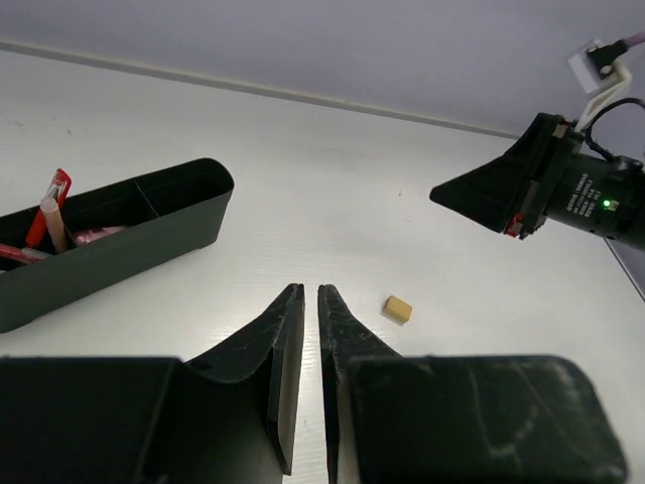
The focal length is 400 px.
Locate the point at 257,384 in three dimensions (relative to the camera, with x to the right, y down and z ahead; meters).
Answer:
(-0.011, 0.022, 0.063)

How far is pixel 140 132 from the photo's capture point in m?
0.52

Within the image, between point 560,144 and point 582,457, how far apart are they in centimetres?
31.7

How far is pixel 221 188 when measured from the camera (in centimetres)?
41.3

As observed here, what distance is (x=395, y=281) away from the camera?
527mm

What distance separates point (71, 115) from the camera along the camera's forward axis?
1.616 ft

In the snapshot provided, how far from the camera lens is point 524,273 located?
0.63 metres

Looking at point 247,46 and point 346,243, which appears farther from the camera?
point 247,46

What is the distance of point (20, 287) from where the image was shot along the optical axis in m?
0.31

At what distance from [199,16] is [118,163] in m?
0.26

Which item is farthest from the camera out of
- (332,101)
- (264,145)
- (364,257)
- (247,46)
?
(332,101)

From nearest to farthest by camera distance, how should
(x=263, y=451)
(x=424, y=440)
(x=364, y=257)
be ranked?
(x=424, y=440) → (x=263, y=451) → (x=364, y=257)

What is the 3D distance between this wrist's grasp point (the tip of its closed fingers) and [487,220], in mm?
252

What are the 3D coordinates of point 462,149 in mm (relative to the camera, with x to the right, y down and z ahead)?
(265, -190, 762)

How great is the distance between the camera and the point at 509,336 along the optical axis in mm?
545

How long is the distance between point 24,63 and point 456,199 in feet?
1.88

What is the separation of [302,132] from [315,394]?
402 mm

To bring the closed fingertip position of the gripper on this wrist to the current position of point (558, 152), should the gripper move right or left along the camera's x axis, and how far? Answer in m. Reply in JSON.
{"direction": "right", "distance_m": 0.179}

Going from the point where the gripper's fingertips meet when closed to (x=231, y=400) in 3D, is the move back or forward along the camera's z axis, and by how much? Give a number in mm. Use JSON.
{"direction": "back", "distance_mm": 102}

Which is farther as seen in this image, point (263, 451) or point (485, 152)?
point (485, 152)

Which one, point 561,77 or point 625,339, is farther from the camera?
point 561,77

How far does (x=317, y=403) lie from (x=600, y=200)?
312 millimetres

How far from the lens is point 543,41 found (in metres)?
0.71

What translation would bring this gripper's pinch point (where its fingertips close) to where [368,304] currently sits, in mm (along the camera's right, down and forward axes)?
(60, 54, 345)

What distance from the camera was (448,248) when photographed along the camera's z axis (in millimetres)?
599

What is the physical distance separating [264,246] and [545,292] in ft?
1.48

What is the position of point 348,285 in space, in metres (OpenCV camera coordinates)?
(0.029, 0.048, 0.499)
